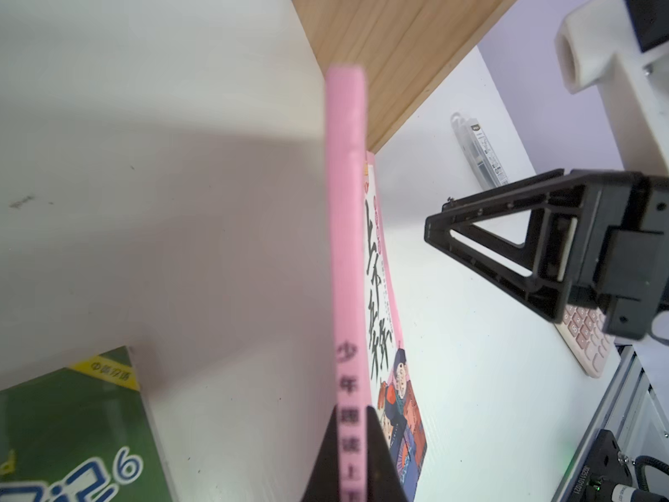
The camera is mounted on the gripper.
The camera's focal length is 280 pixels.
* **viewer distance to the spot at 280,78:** 28.7 centimetres
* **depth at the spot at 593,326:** 39.9 centimetres
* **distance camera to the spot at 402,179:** 32.7 centimetres
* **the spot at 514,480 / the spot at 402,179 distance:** 31.8 centimetres
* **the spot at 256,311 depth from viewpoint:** 20.8 centimetres
